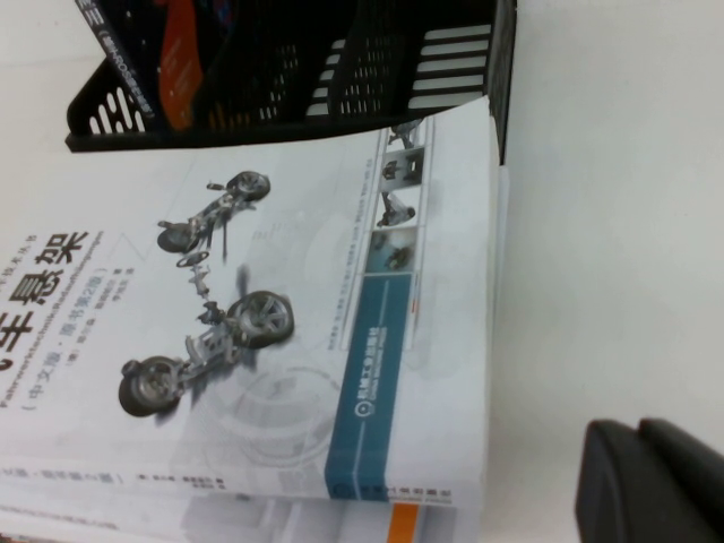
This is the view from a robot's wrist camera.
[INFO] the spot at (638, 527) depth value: 3.3 inches
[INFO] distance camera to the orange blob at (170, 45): 18.1 inches
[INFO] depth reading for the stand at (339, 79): 15.3 inches
